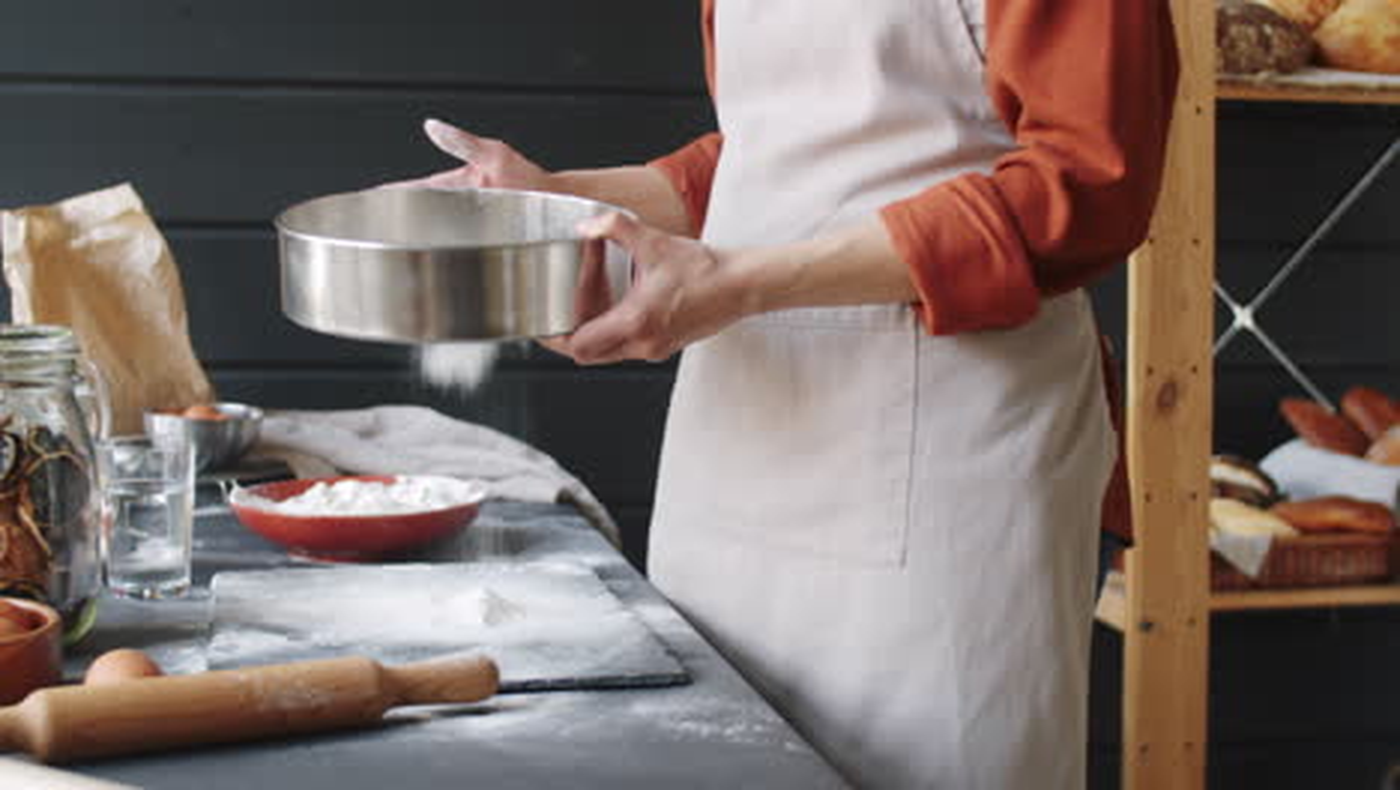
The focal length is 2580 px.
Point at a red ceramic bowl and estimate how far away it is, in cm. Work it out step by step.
Position in the image: (348, 525)
Edges: (234, 513), (471, 522)
Size in the image = sqrt((471 - 234)^2 + (522 - 513)^2) = 237 px
True size ≈ 19.0 cm
Depth = focal length * true size / size in the image = 2580 * 19.0 / 237 = 206.8 cm
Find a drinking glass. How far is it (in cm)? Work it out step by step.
Position in the image: (148, 516)
Edges: (145, 438), (148, 596)
Size in the image = sqrt((148 - 145)^2 + (596 - 438)^2) = 158 px
True size ≈ 11.9 cm
Depth = focal length * true size / size in the image = 2580 * 11.9 / 158 = 194.3 cm
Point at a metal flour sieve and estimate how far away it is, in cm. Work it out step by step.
Position in the image: (447, 264)
Edges: (282, 264), (629, 267)
Size in the image = sqrt((629 - 282)^2 + (267 - 264)^2) = 347 px
True size ≈ 22.7 cm
Depth = focal length * true size / size in the image = 2580 * 22.7 / 347 = 168.8 cm
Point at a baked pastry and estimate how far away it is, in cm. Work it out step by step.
Position in the image: (1323, 426)
Edges: (1278, 405), (1365, 450)
Size in the image = sqrt((1365 - 1278)^2 + (450 - 405)^2) = 98 px
True size ≈ 11.2 cm
Depth = focal length * true size / size in the image = 2580 * 11.2 / 98 = 294.9 cm
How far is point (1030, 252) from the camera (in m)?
1.792
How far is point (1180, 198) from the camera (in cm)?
266.7
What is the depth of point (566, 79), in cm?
288.9
